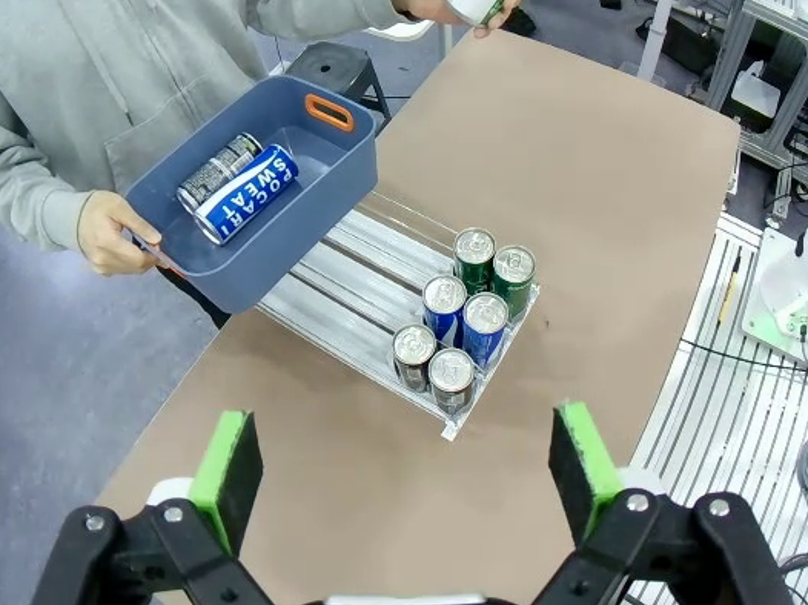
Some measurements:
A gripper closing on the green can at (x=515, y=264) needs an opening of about 4.6 centimeters.
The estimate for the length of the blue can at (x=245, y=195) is 13.8 centimeters.
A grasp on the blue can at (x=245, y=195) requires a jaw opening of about 4.8 centimeters.
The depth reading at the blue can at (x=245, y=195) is 62.3 centimeters.
